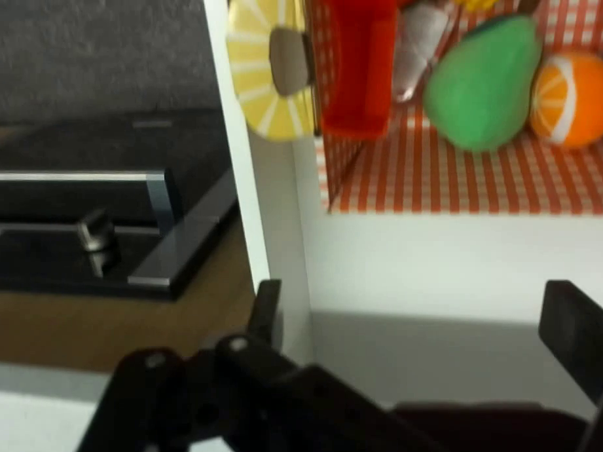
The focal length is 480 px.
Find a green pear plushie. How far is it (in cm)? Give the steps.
Position in the image: (477, 94)
Endpoints: (436, 69), (530, 90)
Span in the image = √((530 - 436)² + (90 - 69)²) = 96 px
True span ≈ 5.9 cm
Depth = focal length · true span / span in the image = 480 · 5.9 / 96 = 29.5 cm
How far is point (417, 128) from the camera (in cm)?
35.7
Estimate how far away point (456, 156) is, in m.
0.33
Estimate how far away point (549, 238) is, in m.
0.38
